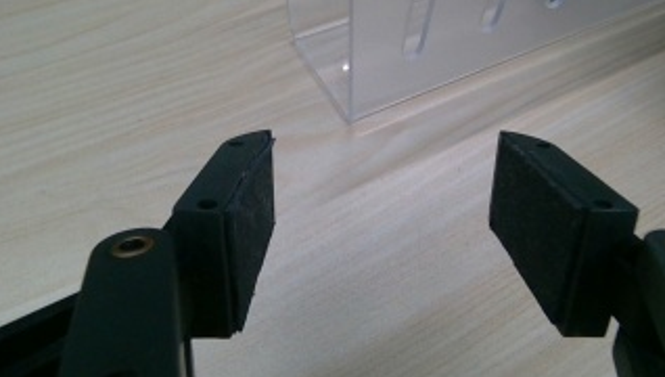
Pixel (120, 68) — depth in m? 0.225 meters
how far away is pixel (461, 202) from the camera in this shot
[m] 0.179 meters
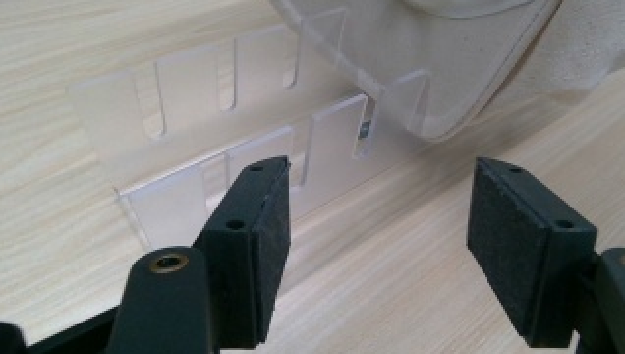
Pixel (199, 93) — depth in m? 0.216 meters
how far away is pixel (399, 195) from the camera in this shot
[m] 0.239 meters
